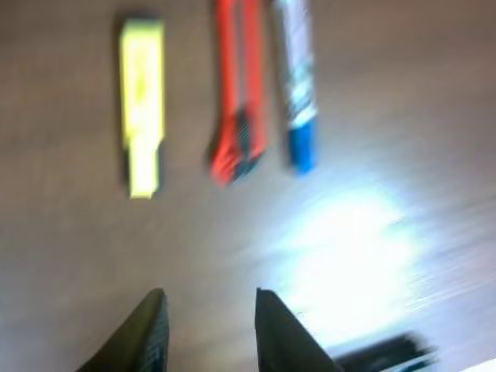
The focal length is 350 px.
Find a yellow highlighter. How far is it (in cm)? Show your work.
Position in the image: (141, 93)
Opposite edges: (121, 108), (164, 108)
Size in pixels = 164 - 121 = 43 px
Physical size: about 2.9 cm
Distance = focal length * physical size / size in pixels = 350 * 2.9 / 43 = 23.6 cm
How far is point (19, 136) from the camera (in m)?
0.237
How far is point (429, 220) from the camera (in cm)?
31.1
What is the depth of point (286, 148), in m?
0.273
